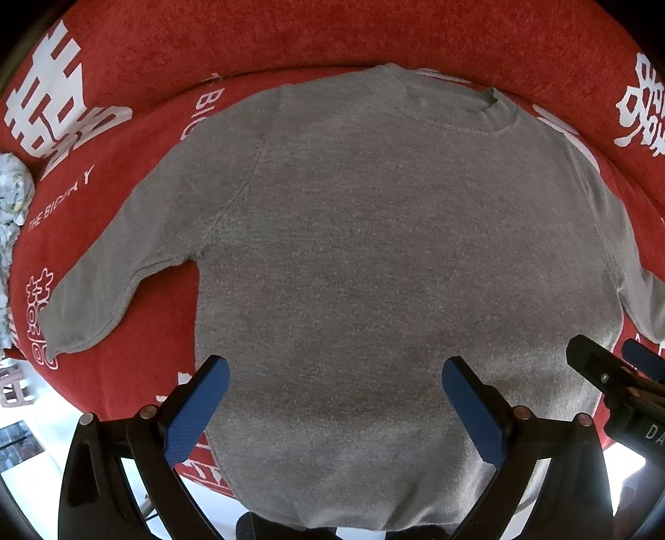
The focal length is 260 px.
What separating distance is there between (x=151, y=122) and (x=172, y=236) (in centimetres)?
22.7

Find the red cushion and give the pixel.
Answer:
[290,38]

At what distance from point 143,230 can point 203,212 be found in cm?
8.3

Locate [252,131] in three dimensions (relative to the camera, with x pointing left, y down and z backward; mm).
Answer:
(69, -131, -187)

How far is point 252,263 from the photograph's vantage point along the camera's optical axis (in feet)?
0.584

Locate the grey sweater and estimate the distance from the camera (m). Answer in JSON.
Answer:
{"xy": [374, 257], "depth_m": 0.170}

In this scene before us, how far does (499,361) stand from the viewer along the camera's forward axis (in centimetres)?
15.3

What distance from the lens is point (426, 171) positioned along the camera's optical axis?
0.562 feet

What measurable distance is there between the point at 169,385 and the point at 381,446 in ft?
0.610

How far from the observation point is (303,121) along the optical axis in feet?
0.615

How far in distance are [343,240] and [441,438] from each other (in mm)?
159

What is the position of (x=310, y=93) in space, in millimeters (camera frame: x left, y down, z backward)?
(20, -178, -193)

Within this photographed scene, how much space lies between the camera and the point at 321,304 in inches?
6.74

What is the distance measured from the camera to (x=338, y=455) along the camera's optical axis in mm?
157

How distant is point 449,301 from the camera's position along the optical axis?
0.163 metres

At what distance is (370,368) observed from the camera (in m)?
0.162
